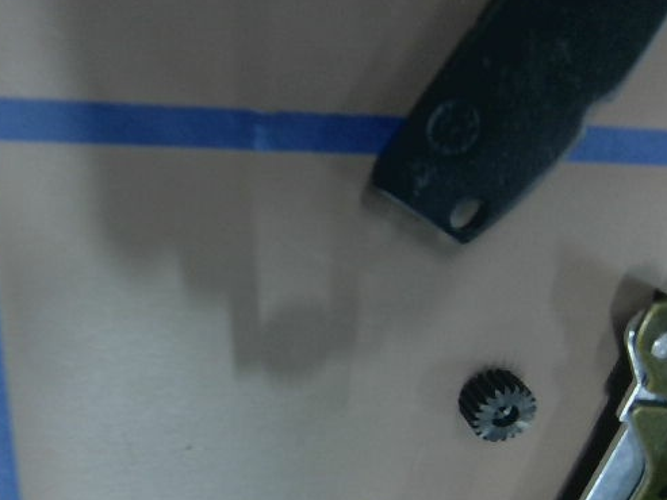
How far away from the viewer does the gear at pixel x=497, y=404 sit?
Approximately 19.6 cm.
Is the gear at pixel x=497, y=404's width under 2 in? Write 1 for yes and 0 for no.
1
